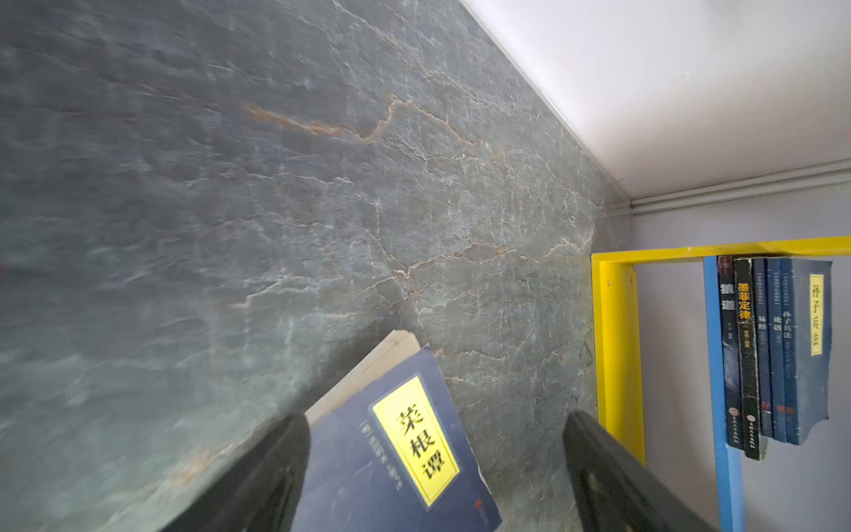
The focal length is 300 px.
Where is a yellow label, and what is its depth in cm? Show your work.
Position in the image: (406, 416)
Edges: (398, 455), (442, 430)
Apparent size = sqrt((442 - 398)^2 + (455 - 430)^2) = 51 px
Actual size ≈ 3.3 cm
Depth = focal length * actual size / apparent size = 300 * 3.3 / 51 = 19.4 cm
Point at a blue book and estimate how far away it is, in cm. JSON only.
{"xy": [391, 475], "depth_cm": 19.1}
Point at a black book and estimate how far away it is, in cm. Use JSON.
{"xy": [751, 408], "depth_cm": 32.6}
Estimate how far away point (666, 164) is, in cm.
54.3
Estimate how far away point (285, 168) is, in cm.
17.2
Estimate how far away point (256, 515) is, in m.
0.077
